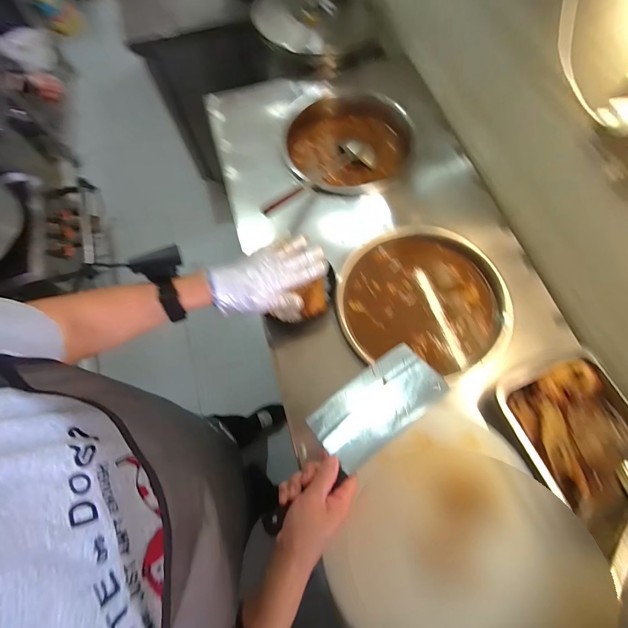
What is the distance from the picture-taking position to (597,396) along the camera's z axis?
52.8cm

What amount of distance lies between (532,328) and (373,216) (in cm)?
43.9

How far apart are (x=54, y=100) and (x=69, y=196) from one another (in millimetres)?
846

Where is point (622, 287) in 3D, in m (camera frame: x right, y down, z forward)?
(0.638, -0.055, 0.621)

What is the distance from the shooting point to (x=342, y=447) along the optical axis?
407 millimetres

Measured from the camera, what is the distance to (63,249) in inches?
51.42

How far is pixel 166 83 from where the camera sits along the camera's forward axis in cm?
144.4

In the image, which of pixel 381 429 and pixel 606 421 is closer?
pixel 381 429

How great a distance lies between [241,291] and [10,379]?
10.77 inches

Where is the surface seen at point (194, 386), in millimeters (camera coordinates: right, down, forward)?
(-451, 274, 1137)

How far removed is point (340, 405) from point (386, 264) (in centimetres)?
34.9

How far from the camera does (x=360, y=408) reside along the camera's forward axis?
0.43 m

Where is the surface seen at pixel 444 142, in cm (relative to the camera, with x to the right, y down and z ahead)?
(40.5, -53.2, 93.0)

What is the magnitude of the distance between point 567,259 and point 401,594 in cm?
75.2

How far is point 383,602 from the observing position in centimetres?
44.5

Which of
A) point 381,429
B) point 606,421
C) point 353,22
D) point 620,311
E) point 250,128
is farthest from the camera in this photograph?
point 353,22

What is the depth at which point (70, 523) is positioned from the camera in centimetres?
19.0

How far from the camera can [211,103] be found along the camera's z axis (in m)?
0.82

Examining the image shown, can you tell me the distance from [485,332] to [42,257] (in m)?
1.68

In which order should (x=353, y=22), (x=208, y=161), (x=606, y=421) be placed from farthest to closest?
(x=208, y=161) > (x=353, y=22) > (x=606, y=421)

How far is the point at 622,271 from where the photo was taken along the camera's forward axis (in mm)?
621

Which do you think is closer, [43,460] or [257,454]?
[43,460]

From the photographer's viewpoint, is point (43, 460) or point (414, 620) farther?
point (414, 620)
